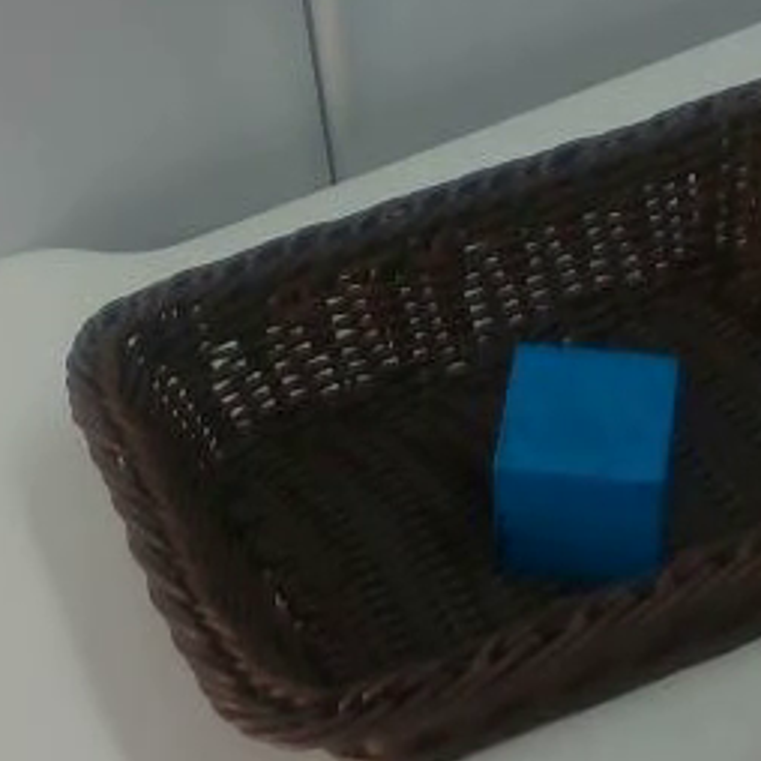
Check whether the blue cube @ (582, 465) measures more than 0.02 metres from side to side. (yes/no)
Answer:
yes
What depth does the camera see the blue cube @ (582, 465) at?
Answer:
The camera is 20.4 inches from the blue cube @ (582, 465).
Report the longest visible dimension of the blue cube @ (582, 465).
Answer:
Approximately 2.7 inches.
